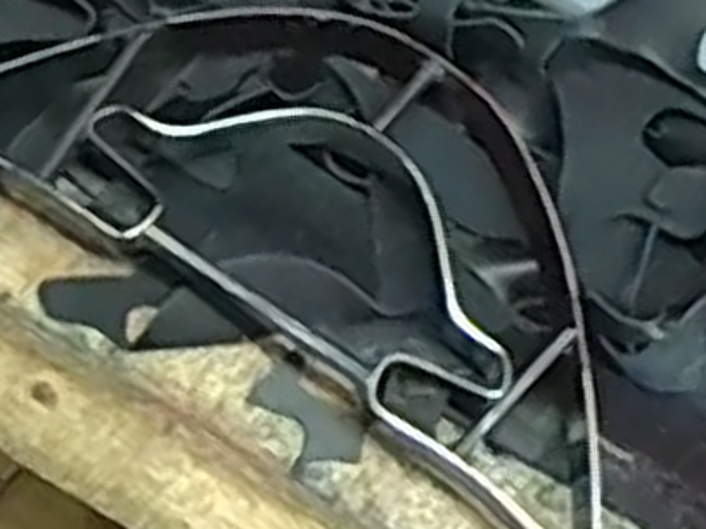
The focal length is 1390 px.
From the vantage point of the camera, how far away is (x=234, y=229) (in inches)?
19.73

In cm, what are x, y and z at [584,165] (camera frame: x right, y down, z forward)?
(7.9, -3.4, 48.2)

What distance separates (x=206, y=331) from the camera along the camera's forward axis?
479mm

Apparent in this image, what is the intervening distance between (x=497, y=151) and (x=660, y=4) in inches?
2.99

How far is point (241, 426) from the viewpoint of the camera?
1.553ft

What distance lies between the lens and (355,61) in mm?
508

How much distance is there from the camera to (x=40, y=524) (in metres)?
1.343

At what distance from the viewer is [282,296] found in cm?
47.8

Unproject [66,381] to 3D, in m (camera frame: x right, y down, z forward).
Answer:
(-0.092, 0.038, 0.444)

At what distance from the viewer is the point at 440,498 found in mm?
475

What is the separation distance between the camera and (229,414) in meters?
0.474

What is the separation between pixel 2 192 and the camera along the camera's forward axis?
48.4 cm

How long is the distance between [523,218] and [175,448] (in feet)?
0.502

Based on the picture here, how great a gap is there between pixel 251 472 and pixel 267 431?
2.7 cm

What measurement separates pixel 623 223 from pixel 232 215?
0.138 metres

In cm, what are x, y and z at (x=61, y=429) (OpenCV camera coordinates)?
(-9.2, 5.2, 43.7)

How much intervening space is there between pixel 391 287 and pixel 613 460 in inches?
3.72

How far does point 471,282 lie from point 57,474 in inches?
6.42
